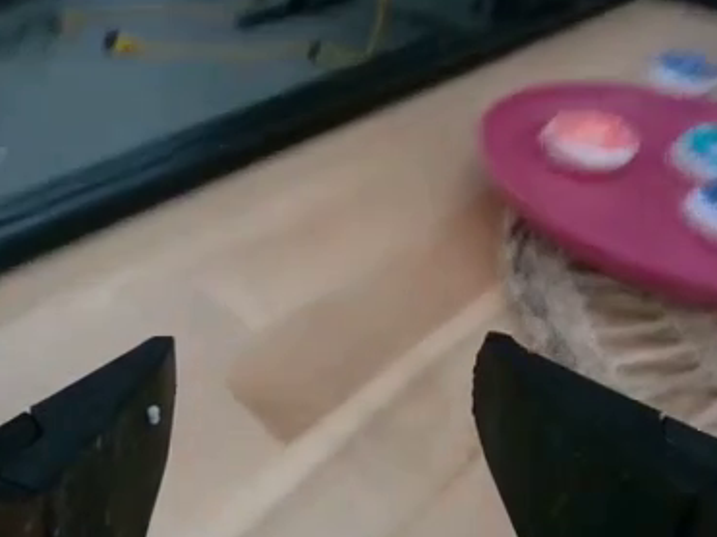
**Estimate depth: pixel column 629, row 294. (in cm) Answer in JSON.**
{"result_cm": 30.1}

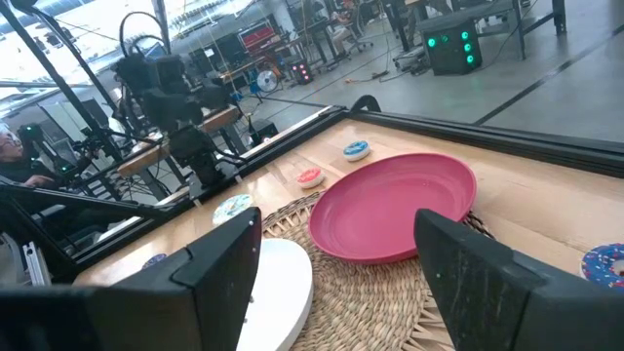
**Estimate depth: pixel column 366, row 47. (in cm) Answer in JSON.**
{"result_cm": 416.8}

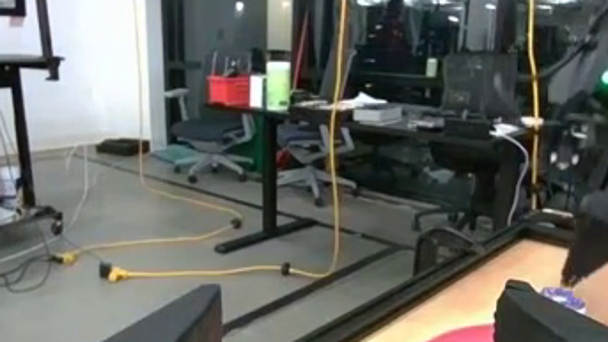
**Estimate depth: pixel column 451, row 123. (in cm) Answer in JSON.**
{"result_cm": 219.6}

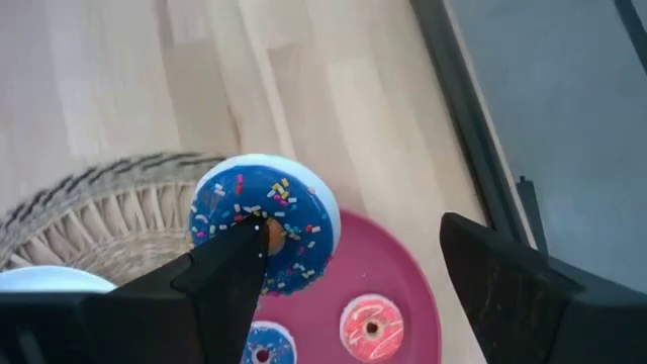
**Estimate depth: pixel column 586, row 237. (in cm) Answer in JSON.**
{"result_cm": 117.4}

